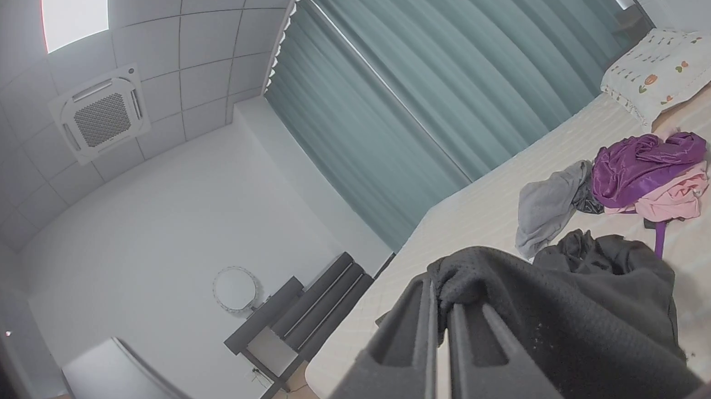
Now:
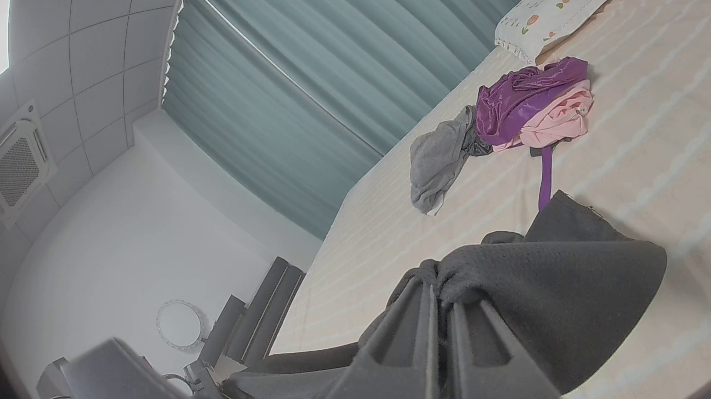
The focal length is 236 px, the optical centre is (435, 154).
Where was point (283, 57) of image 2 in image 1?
[389, 73]
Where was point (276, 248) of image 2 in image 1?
[346, 244]
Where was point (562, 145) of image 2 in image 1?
[675, 223]
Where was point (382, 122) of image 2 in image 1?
[476, 149]
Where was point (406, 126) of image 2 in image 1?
[499, 157]
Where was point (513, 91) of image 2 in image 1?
[635, 160]
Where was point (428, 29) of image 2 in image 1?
[533, 65]
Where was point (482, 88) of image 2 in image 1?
[602, 149]
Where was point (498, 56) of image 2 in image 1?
[606, 105]
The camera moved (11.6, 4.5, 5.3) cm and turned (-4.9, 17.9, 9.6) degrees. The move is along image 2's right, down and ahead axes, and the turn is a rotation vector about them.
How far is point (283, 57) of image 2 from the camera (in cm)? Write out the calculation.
In image 1: (389, 73)
Lens distortion: too large to triangulate
Depth by eye ≈ 158.5 cm
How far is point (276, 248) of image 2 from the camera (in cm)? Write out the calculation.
In image 1: (346, 244)
Lens distortion: too large to triangulate
Depth by eye ≈ 224.7 cm
